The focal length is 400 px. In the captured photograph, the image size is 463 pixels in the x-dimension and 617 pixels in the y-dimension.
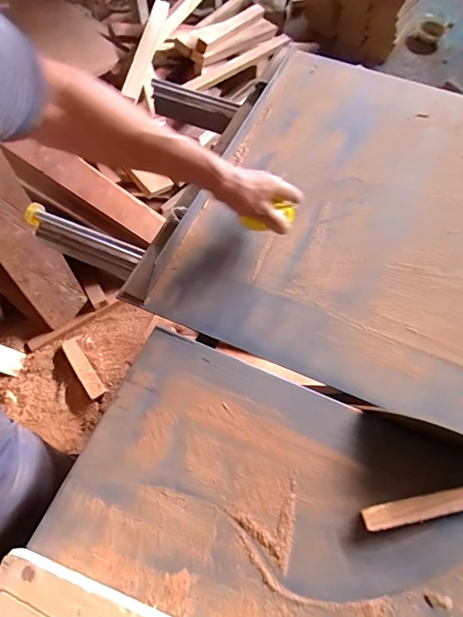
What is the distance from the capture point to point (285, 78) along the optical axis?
2.836 ft

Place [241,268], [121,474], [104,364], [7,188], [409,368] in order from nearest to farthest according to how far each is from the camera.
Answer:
[121,474] → [409,368] → [241,268] → [7,188] → [104,364]

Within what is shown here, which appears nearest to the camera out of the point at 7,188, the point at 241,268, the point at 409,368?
the point at 409,368

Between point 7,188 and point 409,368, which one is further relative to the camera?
point 7,188

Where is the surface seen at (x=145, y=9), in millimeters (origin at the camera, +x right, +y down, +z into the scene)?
(-331, -1153, 1541)

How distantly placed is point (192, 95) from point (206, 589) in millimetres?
905

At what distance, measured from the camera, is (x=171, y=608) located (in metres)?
0.431

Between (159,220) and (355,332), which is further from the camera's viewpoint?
(159,220)

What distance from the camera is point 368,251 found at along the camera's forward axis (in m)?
0.635

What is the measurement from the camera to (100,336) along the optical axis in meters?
1.331

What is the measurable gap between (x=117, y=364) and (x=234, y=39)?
1.400m

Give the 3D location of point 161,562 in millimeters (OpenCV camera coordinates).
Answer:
(-79, 286, 449)

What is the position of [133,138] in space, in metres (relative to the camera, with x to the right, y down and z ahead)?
(-0.105, -0.182, 0.427)

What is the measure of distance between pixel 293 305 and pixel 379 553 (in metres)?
0.326

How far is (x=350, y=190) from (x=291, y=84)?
0.328 metres

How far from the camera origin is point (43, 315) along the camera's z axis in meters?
1.248

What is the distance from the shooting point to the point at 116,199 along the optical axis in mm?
1235

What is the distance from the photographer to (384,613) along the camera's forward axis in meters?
0.432

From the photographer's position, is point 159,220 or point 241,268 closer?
point 241,268

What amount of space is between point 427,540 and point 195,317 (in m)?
0.398

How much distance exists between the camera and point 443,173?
714 millimetres

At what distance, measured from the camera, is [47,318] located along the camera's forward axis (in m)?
1.261

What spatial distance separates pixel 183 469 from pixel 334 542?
7.72 inches
